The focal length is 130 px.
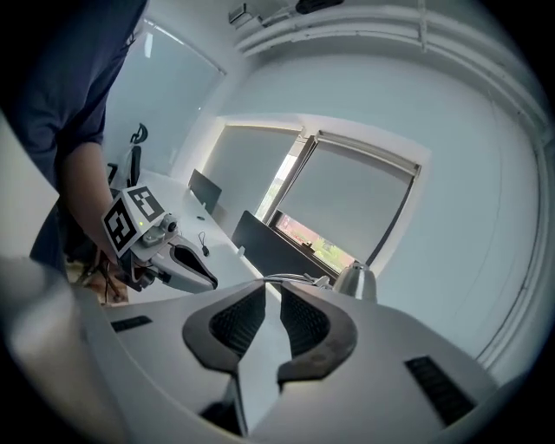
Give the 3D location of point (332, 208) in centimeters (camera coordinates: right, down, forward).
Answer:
(35.8, -7.1, 80.1)

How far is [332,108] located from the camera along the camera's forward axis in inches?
25.79

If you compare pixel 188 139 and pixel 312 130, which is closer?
pixel 312 130

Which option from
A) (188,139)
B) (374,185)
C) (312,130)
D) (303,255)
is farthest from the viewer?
(188,139)

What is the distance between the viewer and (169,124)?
113.3 cm

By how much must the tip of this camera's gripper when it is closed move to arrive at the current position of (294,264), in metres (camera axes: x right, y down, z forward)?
(0.090, 0.156, 0.488)

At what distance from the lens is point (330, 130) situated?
0.788 metres

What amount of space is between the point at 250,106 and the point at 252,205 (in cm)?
105.6

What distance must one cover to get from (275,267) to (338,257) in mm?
473

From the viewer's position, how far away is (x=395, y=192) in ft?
2.013

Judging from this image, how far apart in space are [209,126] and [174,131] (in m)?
0.472

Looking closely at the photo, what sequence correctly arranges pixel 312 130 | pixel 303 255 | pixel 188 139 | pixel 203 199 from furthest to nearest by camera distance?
pixel 188 139 > pixel 203 199 > pixel 312 130 > pixel 303 255

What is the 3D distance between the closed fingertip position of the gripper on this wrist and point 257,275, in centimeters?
65.5

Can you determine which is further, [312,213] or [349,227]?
[312,213]

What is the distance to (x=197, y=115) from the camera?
1.292 metres

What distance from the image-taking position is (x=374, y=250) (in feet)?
2.143

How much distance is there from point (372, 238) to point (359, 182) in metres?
0.349

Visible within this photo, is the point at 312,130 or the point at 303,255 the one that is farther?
the point at 312,130

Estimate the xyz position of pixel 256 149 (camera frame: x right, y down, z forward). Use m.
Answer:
(-0.195, -0.670, 1.160)

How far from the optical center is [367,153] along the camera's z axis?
69.5cm

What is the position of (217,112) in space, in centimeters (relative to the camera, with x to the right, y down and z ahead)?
(-82.3, -148.7, 142.3)

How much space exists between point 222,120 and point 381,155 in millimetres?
1954

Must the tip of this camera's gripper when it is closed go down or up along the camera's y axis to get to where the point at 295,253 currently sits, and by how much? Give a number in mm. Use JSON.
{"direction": "down", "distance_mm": 107}

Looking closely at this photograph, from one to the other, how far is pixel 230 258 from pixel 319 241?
61.5 centimetres

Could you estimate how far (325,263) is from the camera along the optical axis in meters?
0.871

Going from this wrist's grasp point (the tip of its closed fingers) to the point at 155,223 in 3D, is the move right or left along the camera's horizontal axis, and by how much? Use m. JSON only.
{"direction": "left", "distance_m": 0.168}

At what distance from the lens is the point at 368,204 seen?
69.1 cm
